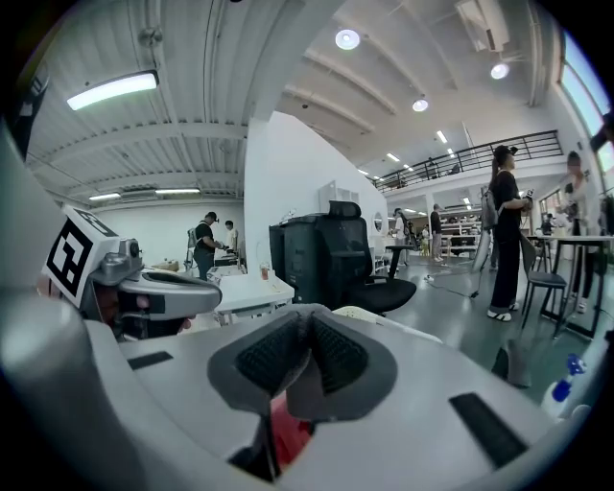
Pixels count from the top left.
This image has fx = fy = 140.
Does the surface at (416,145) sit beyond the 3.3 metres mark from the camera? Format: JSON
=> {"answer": true}
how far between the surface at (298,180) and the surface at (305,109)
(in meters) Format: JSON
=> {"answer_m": 4.32}
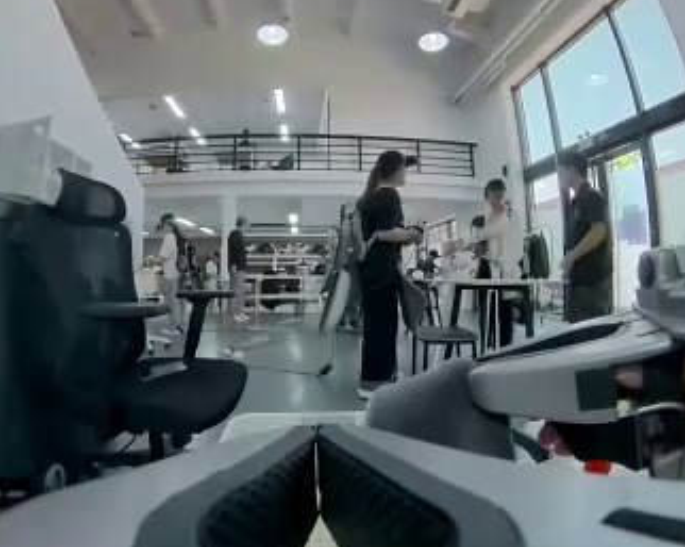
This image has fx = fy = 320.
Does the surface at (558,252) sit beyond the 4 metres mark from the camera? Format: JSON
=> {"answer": true}
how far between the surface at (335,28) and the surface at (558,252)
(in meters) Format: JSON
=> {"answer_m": 5.97}
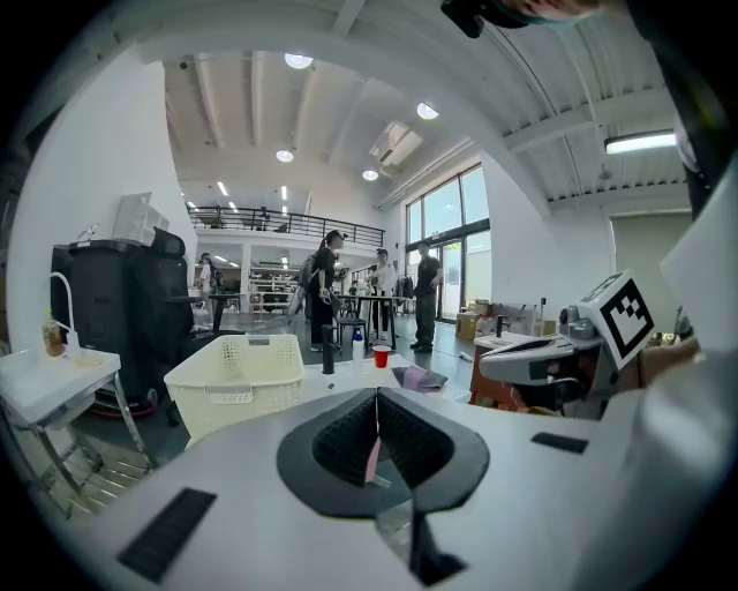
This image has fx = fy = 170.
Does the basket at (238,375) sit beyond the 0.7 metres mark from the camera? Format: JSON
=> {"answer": false}
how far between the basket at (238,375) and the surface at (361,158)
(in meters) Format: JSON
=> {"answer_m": 7.09}
